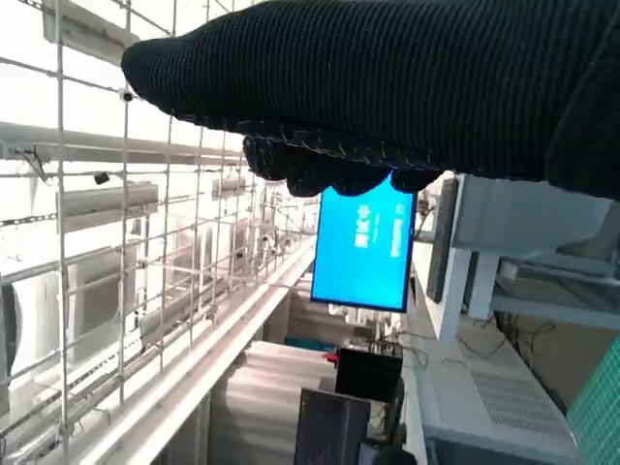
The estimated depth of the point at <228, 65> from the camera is 6.9cm.
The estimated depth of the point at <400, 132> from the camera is 6.3cm.
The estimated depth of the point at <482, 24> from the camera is 5.6cm.
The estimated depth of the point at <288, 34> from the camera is 6.5cm.
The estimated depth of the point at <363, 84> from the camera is 6.2cm.
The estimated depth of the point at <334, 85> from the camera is 6.3cm.
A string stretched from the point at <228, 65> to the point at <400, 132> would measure 3.3cm.
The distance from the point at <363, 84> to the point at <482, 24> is 1.8cm.
